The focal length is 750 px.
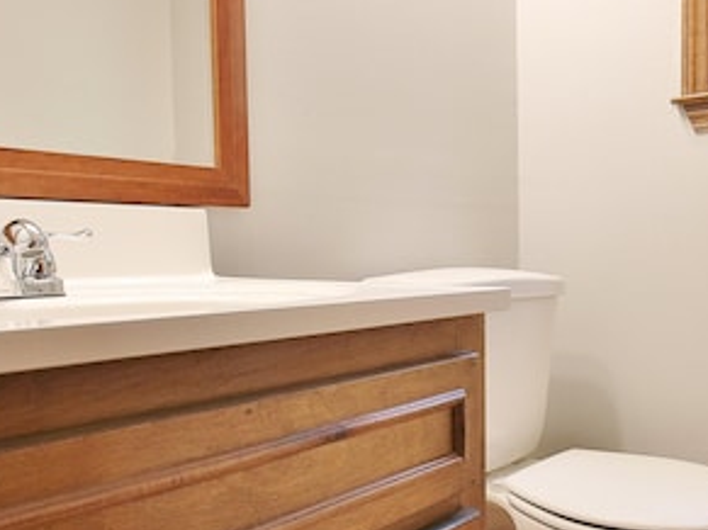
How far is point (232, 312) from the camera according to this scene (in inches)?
24.5

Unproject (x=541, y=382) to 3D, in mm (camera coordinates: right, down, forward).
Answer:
(394, 248, 1522)

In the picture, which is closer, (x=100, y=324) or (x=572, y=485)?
(x=100, y=324)

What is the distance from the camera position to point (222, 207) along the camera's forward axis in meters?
1.33

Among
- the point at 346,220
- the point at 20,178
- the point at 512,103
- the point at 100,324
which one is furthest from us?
the point at 512,103

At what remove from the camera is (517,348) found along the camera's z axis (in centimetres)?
146

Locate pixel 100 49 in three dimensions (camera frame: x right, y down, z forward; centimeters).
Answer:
(-36, -32, 122)

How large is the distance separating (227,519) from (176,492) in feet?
0.18

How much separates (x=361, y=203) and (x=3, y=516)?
1106 millimetres

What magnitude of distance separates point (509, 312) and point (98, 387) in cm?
100

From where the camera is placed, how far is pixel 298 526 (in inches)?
26.6

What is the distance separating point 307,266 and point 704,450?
0.98 m

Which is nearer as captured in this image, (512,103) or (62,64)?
(62,64)

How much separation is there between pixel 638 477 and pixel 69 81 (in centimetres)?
111

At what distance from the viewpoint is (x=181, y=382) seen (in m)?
0.61

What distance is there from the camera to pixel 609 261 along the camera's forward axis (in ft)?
5.72

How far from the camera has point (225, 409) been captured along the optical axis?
2.06ft

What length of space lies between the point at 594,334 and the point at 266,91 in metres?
0.96

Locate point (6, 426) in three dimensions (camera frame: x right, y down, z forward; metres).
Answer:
(-0.21, 0.10, 0.52)

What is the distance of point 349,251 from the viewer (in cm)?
153

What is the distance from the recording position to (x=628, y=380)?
5.60ft

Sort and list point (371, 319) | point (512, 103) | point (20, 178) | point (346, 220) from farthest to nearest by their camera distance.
point (512, 103) → point (346, 220) → point (20, 178) → point (371, 319)

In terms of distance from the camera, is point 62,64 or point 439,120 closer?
point 62,64
